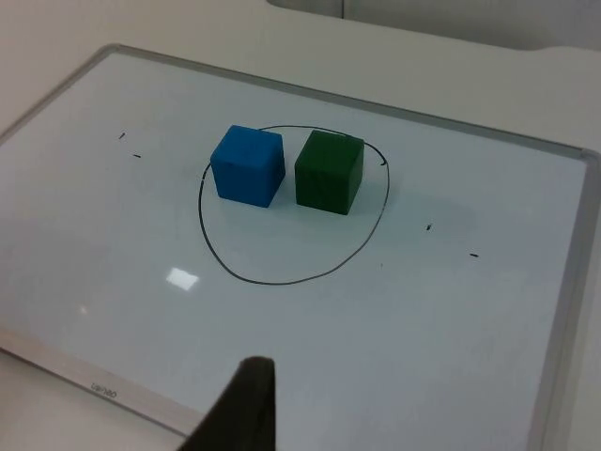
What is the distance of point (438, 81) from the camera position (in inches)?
25.53

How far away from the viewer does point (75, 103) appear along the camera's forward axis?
0.641m

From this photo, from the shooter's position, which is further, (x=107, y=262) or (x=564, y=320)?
(x=107, y=262)

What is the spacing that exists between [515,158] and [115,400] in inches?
16.33

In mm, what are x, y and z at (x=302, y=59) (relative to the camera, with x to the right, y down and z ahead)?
(4, -218, 687)

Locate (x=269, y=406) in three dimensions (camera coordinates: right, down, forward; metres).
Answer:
(-0.005, 0.029, 0.102)

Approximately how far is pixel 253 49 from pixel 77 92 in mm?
213

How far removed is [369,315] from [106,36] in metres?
0.530

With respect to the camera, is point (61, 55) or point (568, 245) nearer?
point (568, 245)

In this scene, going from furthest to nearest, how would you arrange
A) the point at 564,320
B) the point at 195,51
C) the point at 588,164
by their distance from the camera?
the point at 195,51 > the point at 588,164 > the point at 564,320

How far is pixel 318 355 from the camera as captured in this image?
420 millimetres

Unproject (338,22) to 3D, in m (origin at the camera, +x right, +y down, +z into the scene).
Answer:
(0.050, -0.284, 0.743)

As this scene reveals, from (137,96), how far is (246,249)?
26.8 centimetres

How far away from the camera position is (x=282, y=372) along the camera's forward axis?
413mm

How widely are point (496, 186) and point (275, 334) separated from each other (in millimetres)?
252

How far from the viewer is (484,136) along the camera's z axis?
57.8 cm

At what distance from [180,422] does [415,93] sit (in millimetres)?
429

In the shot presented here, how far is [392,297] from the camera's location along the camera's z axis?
45.2 cm

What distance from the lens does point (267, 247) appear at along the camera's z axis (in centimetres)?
49.1

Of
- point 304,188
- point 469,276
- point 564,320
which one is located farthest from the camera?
point 304,188

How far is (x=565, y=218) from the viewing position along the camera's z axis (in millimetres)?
500

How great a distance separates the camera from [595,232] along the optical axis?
1.608 ft
